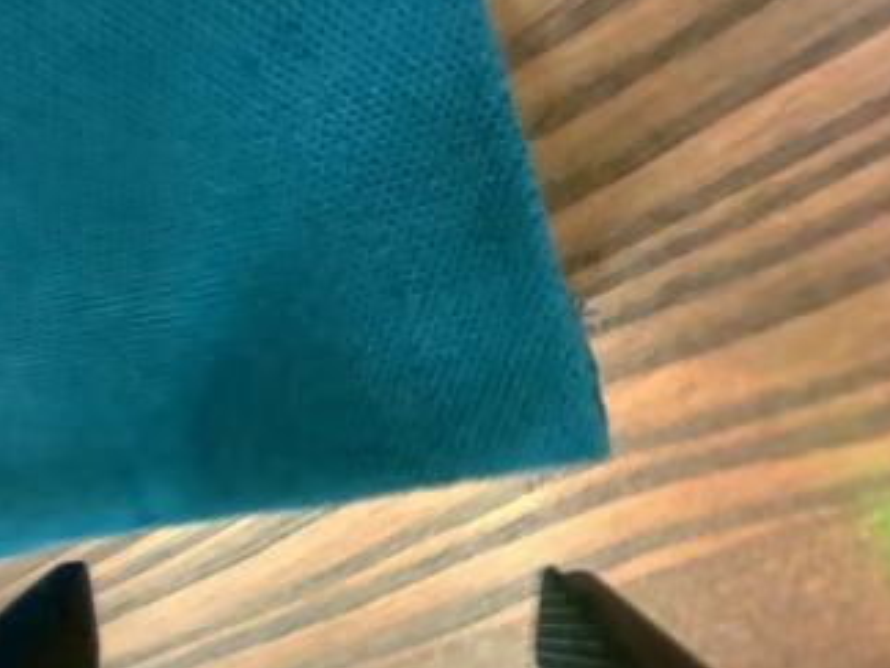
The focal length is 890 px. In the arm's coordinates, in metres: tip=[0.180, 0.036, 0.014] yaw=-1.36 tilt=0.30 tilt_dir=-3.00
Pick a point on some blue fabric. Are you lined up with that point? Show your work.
Blue fabric: at (6, 229)
Where the gripper would land: (341, 442)
Offset right in the image ~ -0.037 m
Offset up in the image ~ 0.028 m
Image right, in the arm's axes = (cos(yaw), sin(yaw)) = (cos(-1.36), sin(-1.36)) = (0.209, -0.978)
Image up, in the arm's axes = (-sin(yaw), cos(yaw)) = (0.978, 0.209)
Move = offset right * image right + offset up * image up = -0.037 * (0.209, -0.978) + 0.028 * (0.978, 0.209) = (0.020, 0.042) m
Goal = tip + move = (0.180, 0.036) + (0.020, 0.042) = (0.200, 0.078) m
Length of the move = sqrt(0.020**2 + 0.042**2) = 0.047 m
Lined up (within 0.02 m)? 0.047 >= 0.02, so no
